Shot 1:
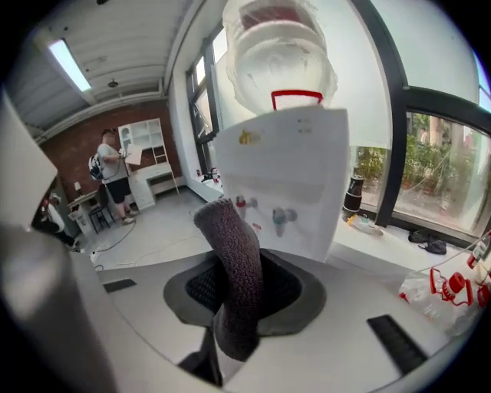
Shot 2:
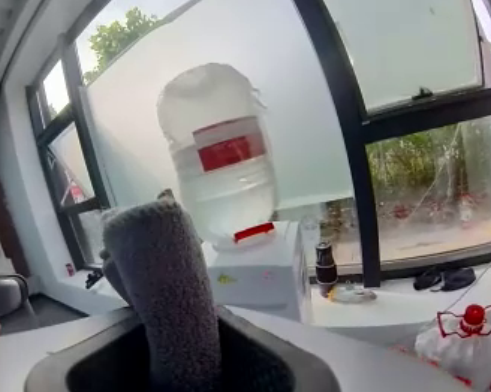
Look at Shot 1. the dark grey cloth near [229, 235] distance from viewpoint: 3.0 inches
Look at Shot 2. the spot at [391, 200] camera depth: 40.4 inches
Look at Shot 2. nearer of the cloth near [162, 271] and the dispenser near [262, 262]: the cloth
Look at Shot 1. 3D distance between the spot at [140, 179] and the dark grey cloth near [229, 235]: 119.2 inches
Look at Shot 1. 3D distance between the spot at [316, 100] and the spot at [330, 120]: 5.0 inches
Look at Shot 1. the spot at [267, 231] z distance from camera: 11.9 inches
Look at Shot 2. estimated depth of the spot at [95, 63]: 52.7 inches
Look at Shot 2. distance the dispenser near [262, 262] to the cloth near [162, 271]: 18.4 inches
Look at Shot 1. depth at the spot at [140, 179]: 79.5 inches
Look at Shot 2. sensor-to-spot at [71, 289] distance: 66.0 inches
